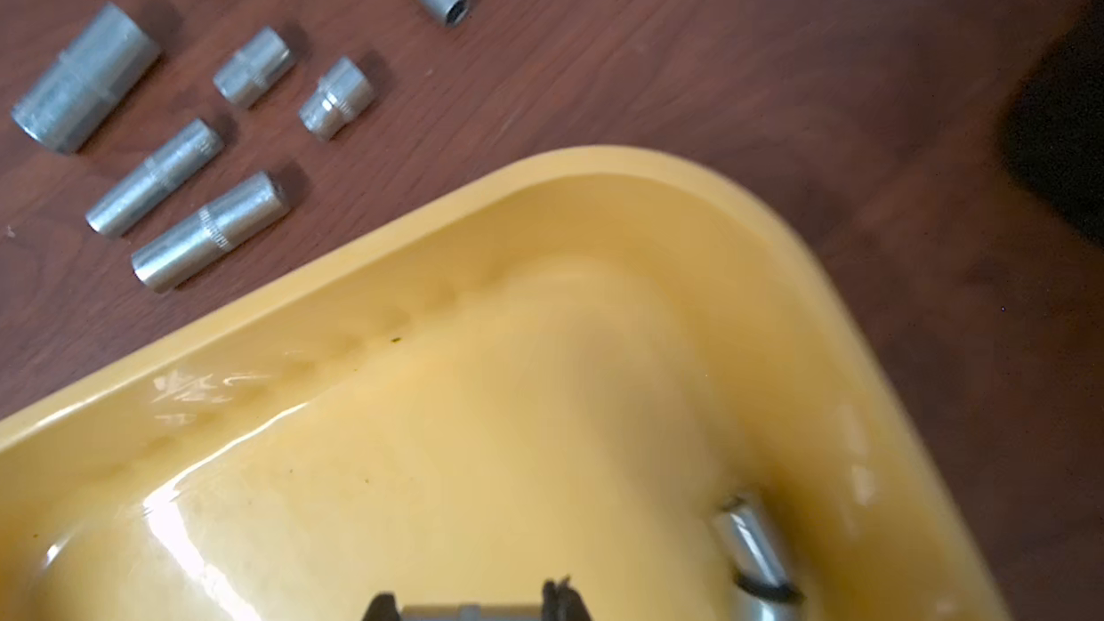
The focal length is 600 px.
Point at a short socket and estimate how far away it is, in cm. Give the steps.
Location: (103, 62)
Edge pixels: (36, 139), (136, 25)
Apparent size = √((136 - 36)² + (139 - 25)²) = 152 px
True size ≈ 4.4 cm
Depth = focal length · true size / apparent size = 600 · 4.4 / 152 = 17.4 cm
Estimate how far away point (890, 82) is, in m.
0.19
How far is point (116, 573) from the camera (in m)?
0.18
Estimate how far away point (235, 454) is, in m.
0.18
